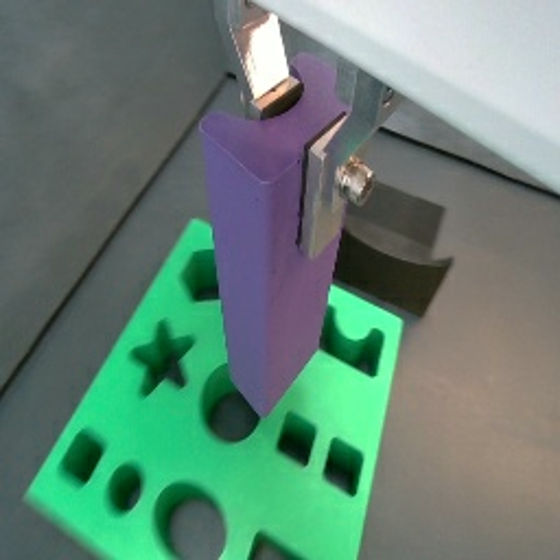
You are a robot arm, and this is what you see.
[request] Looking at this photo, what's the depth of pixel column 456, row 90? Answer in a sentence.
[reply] The estimated depth of pixel column 456, row 90 from the camera is 61 millimeters.
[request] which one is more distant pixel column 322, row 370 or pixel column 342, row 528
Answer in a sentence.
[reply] Checking pixel column 322, row 370 against pixel column 342, row 528, the farther from the camera turns out to be pixel column 322, row 370.
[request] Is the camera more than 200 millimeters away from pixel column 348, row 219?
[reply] Yes
